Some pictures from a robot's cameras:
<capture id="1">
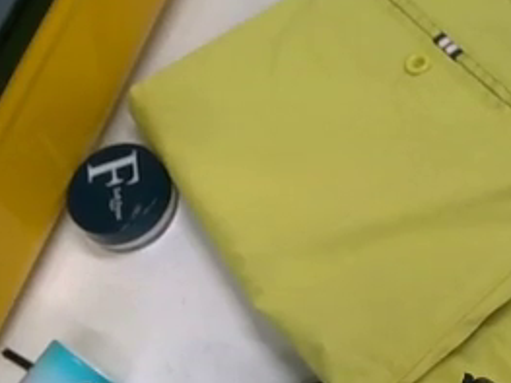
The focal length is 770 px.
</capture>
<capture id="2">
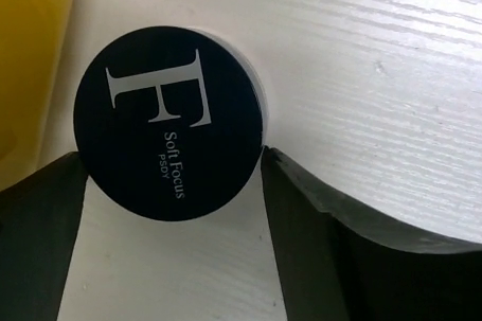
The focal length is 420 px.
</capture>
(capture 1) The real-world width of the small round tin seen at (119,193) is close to 7 cm.
